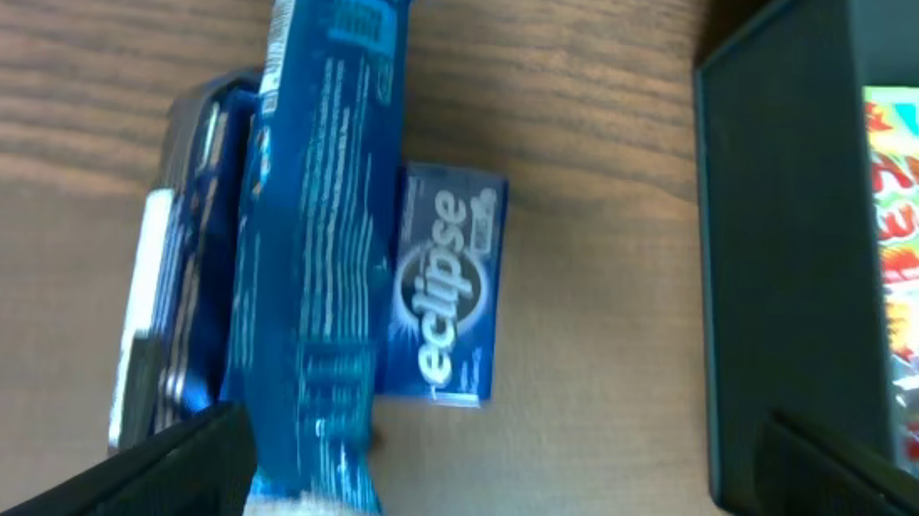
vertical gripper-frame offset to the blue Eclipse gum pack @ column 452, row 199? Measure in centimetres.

up: 0.3

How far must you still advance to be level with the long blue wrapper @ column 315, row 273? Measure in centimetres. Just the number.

6.6

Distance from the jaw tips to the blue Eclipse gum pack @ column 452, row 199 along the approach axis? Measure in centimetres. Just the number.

10.2

